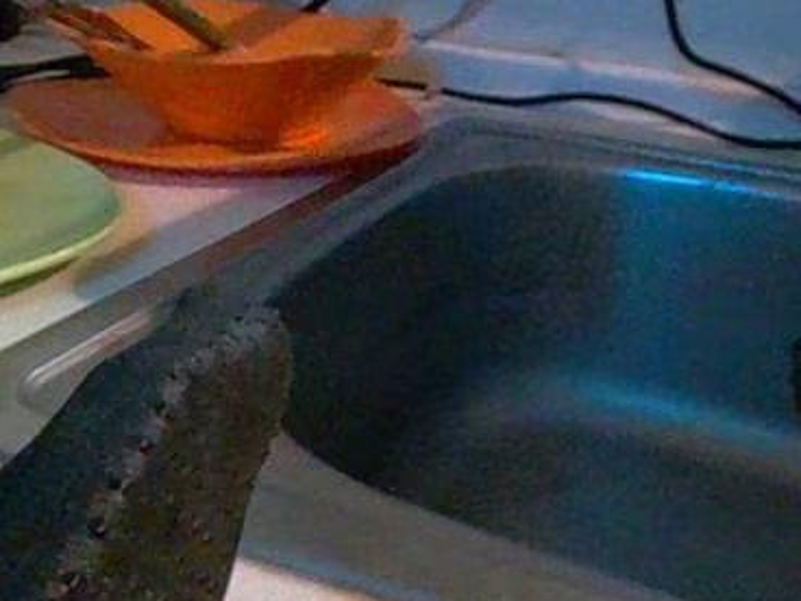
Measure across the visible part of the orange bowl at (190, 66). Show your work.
True size: about 12.6 cm
Opposite edges: (92, 56), (354, 84)
Size in pixels = sqrt((354 - 92)^2 + (84 - 56)^2) = 263 px
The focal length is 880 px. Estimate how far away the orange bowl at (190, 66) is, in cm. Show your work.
Distance = focal length * true size / size in pixels = 880 * 12.6 / 263 = 42.2 cm
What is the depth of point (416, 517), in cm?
20.2
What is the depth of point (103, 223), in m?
0.325
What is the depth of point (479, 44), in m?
0.614
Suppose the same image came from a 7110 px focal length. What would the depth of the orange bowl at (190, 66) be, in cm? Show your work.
Distance = focal length * true size / size in pixels = 7110 * 12.6 / 263 = 340.6 cm
